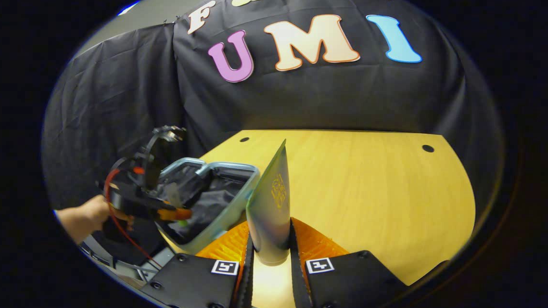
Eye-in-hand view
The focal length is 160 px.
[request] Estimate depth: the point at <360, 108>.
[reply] 22.4 inches
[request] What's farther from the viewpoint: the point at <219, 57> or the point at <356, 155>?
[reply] The point at <219, 57>
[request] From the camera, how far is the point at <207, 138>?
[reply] 40.5 inches
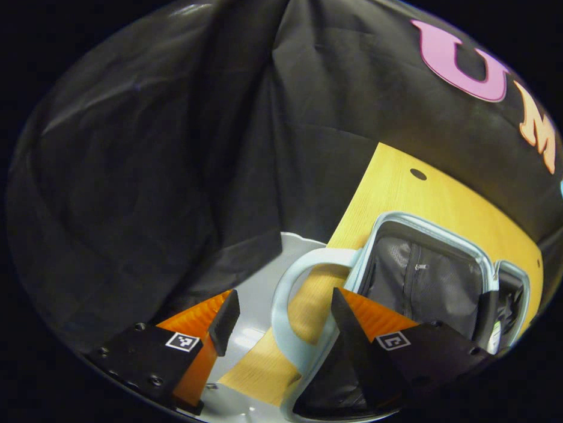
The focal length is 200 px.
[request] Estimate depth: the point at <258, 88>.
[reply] 18.3 inches
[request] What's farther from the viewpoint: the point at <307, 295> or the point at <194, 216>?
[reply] The point at <194, 216>
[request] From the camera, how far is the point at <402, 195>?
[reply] 13.8 inches
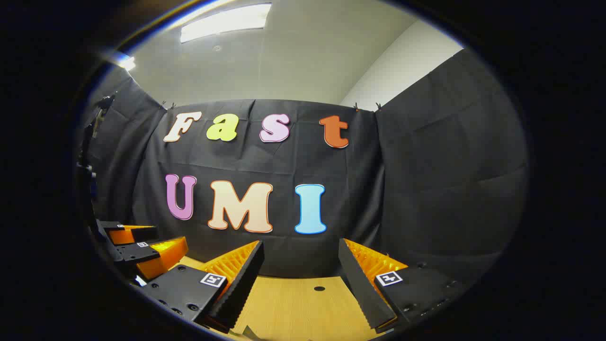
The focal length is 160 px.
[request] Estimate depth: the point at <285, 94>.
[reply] 92.6 inches
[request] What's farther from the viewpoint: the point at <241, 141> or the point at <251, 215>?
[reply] The point at <241, 141>
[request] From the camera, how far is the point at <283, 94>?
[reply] 91.8 inches
